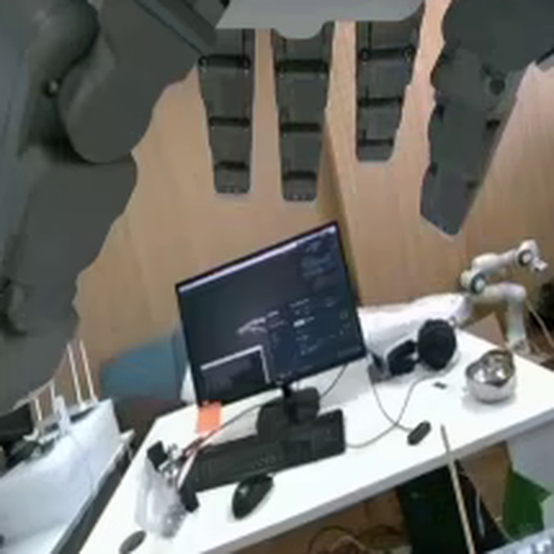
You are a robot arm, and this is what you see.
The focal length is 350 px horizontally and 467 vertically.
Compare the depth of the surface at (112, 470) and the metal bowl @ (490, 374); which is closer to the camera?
The metal bowl @ (490, 374)
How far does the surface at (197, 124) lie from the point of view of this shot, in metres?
2.75 meters
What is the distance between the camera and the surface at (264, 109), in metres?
2.77 meters
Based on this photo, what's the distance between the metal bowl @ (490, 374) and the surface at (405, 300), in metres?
1.88 meters
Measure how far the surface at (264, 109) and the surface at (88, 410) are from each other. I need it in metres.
2.10 meters
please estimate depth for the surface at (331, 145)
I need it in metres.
2.62 meters
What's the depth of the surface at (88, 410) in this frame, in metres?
1.28 meters
